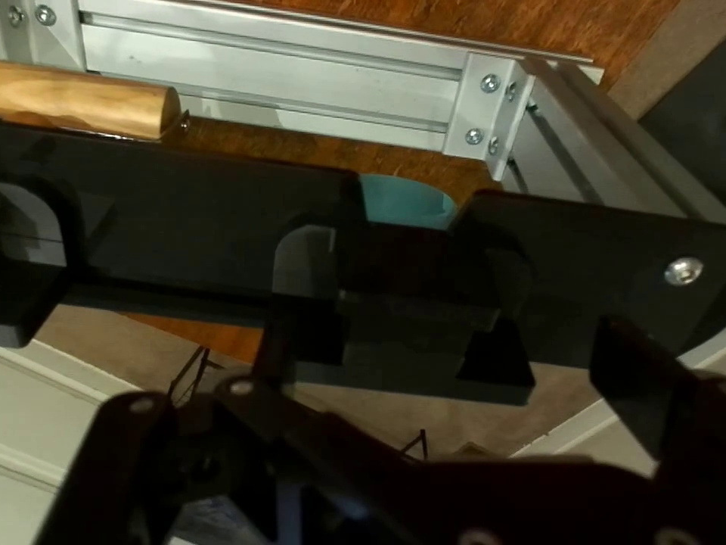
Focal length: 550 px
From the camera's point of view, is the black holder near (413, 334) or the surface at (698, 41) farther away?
the surface at (698, 41)
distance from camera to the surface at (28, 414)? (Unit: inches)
around 58.2 in
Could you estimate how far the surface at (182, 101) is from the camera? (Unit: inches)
around 16.2 in
